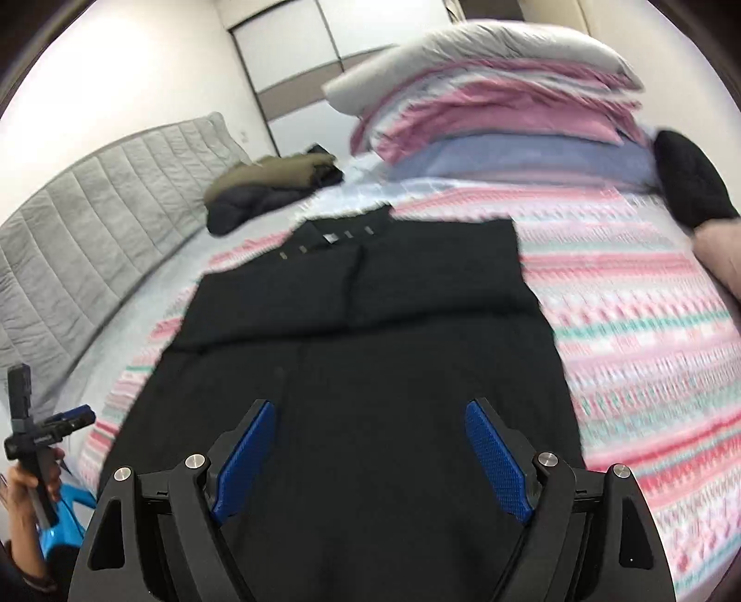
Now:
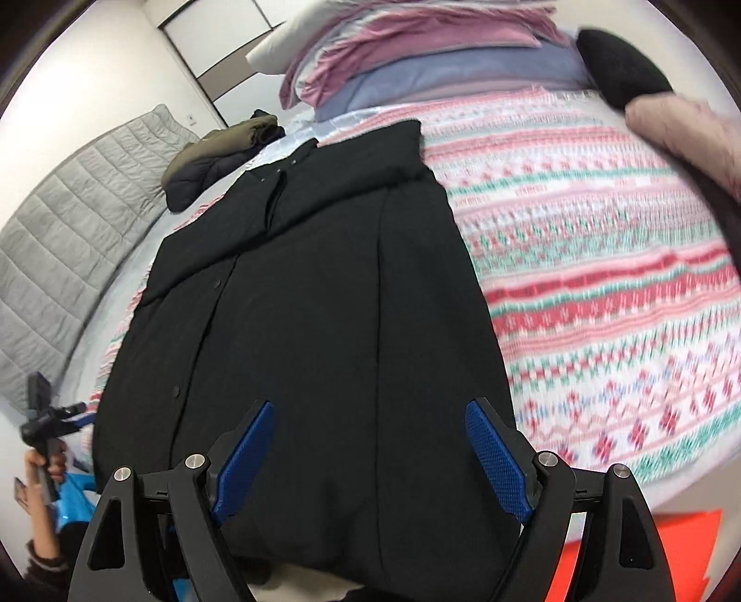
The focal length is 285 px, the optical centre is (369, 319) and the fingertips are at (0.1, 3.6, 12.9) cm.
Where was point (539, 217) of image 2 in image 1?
[631, 380]
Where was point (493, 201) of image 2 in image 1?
[594, 353]
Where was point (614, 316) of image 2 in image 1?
[670, 486]
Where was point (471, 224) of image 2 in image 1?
[574, 380]
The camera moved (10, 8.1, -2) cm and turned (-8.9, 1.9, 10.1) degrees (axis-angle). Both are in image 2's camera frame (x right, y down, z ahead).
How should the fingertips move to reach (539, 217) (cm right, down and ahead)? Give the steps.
In image 1: (631, 380)
Lens distortion: too large to triangulate
Depth by eye ≈ 22.4 cm
Right of the camera ≈ 16.2 cm
Down from the camera ≈ -9.6 cm
From the fingertips = (right, down, depth) − fingertips = (16.2, -9.6, 22.4) − (0.1, 3.6, 12.9) = (16.1, -13.2, 9.5) cm
Between the fingers? no
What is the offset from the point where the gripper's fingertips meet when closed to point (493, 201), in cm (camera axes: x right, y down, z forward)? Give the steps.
In image 1: (594, 353)
Lens distortion: too large to triangulate
Depth by eye ≈ 25.9 cm
Right of the camera ≈ 13.0 cm
Down from the camera ≈ -12.3 cm
From the fingertips = (right, down, depth) − fingertips = (13.0, -12.3, 25.9) − (0.1, 3.6, 12.9) = (12.9, -15.9, 13.0) cm
Between the fingers? no
